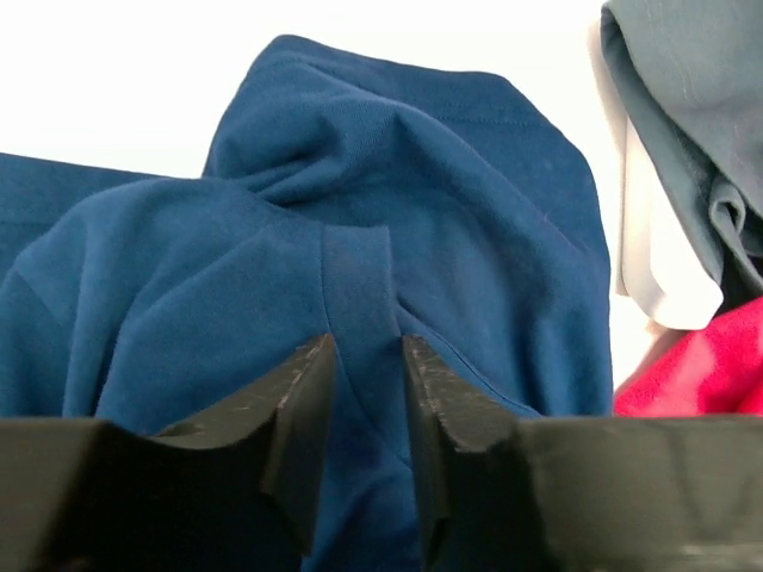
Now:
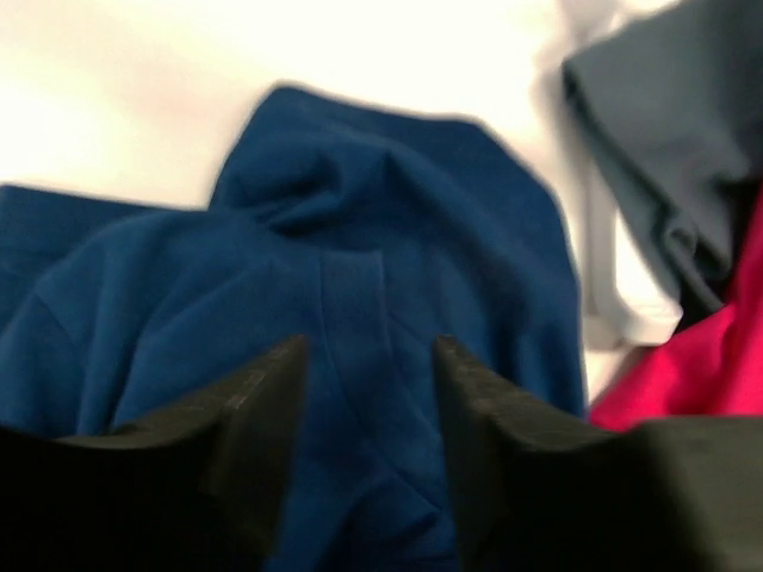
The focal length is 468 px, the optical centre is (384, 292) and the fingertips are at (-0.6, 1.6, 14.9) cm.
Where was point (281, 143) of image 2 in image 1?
[278, 104]
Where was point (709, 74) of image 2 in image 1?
out of view
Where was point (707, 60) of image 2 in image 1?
out of view
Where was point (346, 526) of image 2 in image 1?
[347, 520]
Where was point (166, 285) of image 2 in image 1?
[151, 264]
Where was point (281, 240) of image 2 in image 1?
[278, 213]
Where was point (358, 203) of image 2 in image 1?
[363, 170]
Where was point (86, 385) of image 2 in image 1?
[69, 371]
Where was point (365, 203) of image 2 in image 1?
[371, 170]
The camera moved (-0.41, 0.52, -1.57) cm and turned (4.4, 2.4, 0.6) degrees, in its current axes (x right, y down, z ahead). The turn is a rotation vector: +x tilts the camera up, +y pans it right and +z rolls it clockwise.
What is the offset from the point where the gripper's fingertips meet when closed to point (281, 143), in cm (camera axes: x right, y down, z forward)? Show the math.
In image 1: (278, 104)
Lens distortion: small
Without the rotation = (278, 104) rotated by (-4.4, -2.4, -0.6) degrees = (259, 144)
Disparity in x = 259 - 281 = -22 px
Pixels from centre = 259 - 384 = -125 px
Depth = (focal length × move right - pixels from centre × move ahead) / disparity = (468 × (-0.41) - (-125) × (-1.57)) / (-22) = (-191.88 - 196.25) / (-22) = -388.13 / (-22) = 17.6 cm
Right of the camera = (x - centre x) × depth / focal length = (281 - 384) × 17.6 / 468 = -3.9 cm
Down from the camera = (y - centre y) × depth / focal length = (143 - 292) × 17.6 / 468 = -5.6 cm
From the fingertips = (right, down, depth) - fingertips = (-3.9, -5.6, 17.6) - (-0.6, 1.6, 14.9) = (-3.3, -7.2, 2.7) cm
If I closed now, would that point be between the fingertips? no
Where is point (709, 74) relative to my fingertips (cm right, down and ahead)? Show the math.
In image 1: out of view, so can't triangulate
Depth by eye ≈ 24.3 cm
Right of the camera ≈ 17.1 cm
Down from the camera ≈ -11.5 cm
From the fingertips = (right, down, depth) - fingertips = (17.1, -11.5, 24.3) - (-0.6, 1.6, 14.9) = (17.7, -13.1, 9.4) cm
If I closed now, would that point be between the fingertips? no
